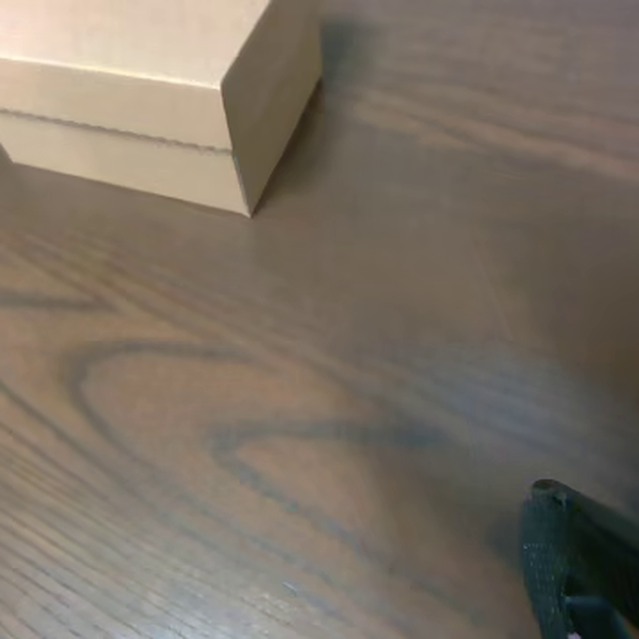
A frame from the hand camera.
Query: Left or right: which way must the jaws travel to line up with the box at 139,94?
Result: left
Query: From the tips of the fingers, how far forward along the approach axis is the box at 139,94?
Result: 0.237m
